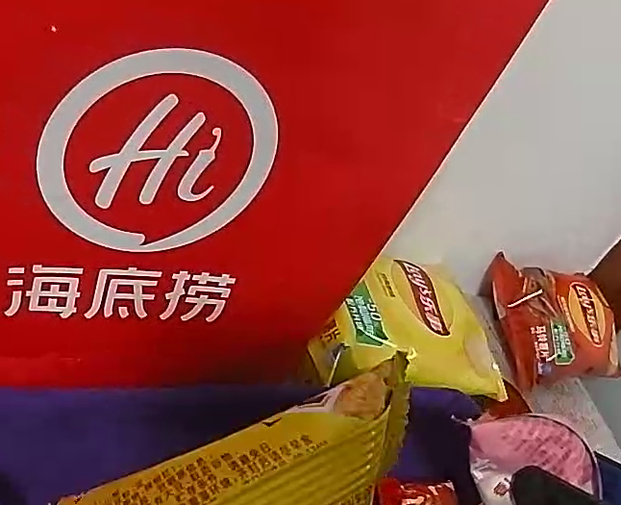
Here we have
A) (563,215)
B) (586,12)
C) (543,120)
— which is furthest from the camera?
(563,215)

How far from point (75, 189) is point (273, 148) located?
0.234ft

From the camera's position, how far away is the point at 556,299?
0.544 m

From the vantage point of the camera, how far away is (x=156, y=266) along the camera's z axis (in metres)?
0.230

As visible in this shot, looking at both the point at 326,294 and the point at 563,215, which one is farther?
the point at 563,215

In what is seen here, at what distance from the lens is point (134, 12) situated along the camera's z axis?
0.518 feet

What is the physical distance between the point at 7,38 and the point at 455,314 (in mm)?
366

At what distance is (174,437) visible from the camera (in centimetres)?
27.5

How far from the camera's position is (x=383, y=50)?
19.9 cm

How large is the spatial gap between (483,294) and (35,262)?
47.4cm

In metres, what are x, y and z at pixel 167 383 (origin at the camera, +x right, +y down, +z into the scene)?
(-0.069, 0.063, 0.277)

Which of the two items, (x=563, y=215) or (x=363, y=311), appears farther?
(x=563, y=215)

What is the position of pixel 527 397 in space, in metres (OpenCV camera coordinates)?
(0.195, 0.118, 0.491)

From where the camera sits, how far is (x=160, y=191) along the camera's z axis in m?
0.207

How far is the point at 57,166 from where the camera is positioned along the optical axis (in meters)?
0.182

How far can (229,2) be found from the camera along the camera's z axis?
6.61 inches

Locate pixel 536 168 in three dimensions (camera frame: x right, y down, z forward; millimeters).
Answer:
(190, -79, 474)

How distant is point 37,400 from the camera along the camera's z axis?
23.5 cm

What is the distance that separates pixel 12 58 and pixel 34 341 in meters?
0.127

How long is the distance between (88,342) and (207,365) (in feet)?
0.205

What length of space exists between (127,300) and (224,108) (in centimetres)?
9.2

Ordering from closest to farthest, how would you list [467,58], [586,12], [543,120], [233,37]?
1. [233,37]
2. [467,58]
3. [586,12]
4. [543,120]

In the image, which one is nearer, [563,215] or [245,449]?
[245,449]
